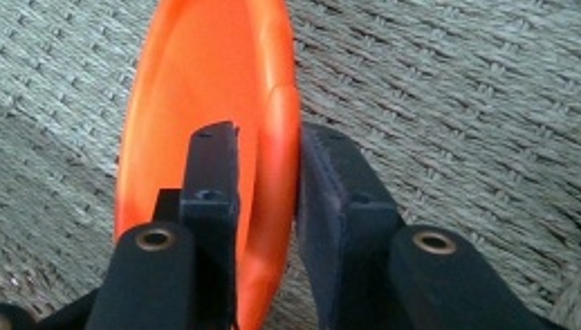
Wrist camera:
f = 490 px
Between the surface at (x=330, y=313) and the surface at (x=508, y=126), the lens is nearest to the surface at (x=330, y=313).
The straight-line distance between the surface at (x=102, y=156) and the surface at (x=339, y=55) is 125 millimeters.
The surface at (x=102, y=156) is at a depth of 233 millimeters.
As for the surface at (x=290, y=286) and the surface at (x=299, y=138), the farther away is the surface at (x=290, y=286).
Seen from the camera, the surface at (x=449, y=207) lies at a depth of 208 millimeters.
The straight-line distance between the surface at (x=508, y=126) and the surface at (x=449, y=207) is 40 millimeters.
